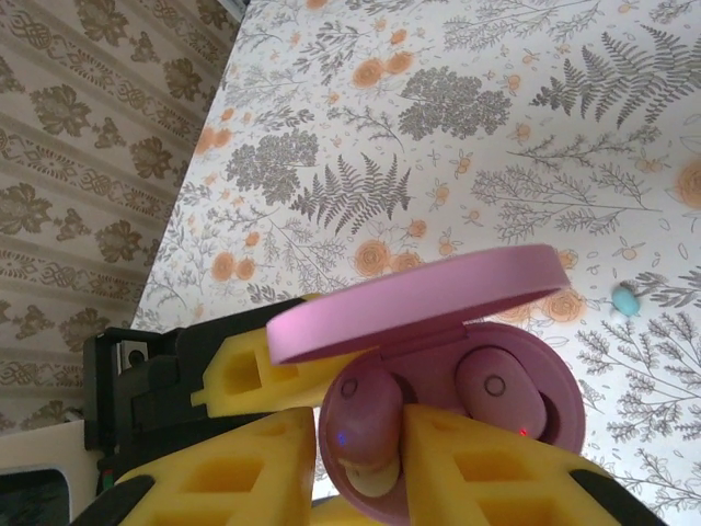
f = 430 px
The distance from the seated earbud @ <492, 395> to the loose light blue earbud @ <627, 298> is 29.5cm.
The distance from pixel <495, 70> to the pink charging case @ <514, 363> is 43.0cm.
The distance from pixel <49, 445> to pixel <264, 159> is 50.2cm.
The distance from pixel <192, 453> to pixel <57, 422> is 72.5cm.
The distance from pixel <528, 420> to pixel <196, 116> is 76.7cm.
The seated earbud @ <492, 395> lies at roughly 8.8cm from the camera.
